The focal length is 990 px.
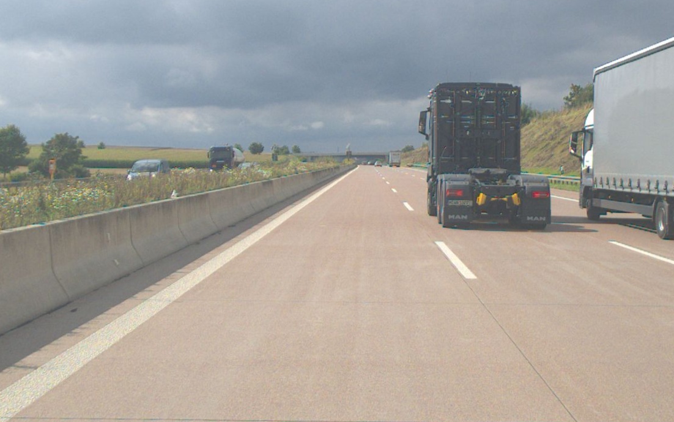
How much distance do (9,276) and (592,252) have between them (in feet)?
35.7

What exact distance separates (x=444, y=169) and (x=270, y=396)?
19.5 m

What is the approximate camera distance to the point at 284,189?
128ft

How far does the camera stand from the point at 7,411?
6171mm

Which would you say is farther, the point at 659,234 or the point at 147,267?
the point at 659,234

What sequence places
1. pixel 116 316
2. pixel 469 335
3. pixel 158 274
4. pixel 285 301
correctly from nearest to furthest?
pixel 469 335 < pixel 116 316 < pixel 285 301 < pixel 158 274

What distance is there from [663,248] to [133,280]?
386 inches

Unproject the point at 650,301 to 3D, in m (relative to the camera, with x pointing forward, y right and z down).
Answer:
(11.01, 3.52, 0.97)

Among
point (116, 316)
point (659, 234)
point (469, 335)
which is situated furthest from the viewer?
point (659, 234)

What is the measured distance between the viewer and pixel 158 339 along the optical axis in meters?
8.55

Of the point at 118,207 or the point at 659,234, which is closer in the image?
the point at 118,207

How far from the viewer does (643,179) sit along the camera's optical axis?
21555 mm

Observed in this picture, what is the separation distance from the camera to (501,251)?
1717cm

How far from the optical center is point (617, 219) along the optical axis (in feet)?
87.1

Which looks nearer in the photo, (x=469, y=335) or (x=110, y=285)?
(x=469, y=335)

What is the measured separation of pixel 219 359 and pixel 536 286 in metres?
5.68

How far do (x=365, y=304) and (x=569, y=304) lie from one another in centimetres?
224

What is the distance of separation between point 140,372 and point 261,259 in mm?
8195

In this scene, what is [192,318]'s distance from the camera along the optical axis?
9671 mm

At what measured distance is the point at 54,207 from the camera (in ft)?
37.3

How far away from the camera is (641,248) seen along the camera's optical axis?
1774 centimetres

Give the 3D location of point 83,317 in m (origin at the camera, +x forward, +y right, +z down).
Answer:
(9.80, -2.46, 0.98)

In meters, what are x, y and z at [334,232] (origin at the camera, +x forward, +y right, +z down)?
(21.10, -0.04, 0.44)
